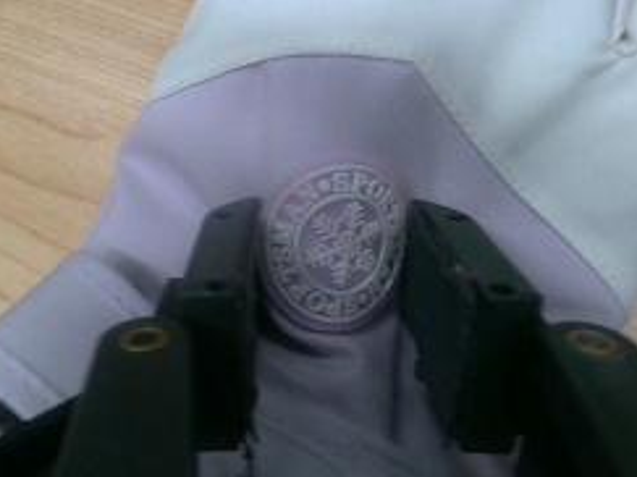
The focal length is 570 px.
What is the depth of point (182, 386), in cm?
6.1
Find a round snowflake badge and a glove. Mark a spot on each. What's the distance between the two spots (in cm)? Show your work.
Round snowflake badge: at (336, 213), depth: about 9.2 cm
Glove: at (465, 61), depth: about 9.1 cm
Gap across the image: about 3.2 cm
Depth gap = 9.2 - 9.1 = 0.1 cm
Straight-line distance = sqrt(gap across the image^2 + depth gap^2) = sqrt(3.2^2 + 0.1^2) = 3.2 cm
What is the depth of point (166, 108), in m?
0.10
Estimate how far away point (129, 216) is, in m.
0.10
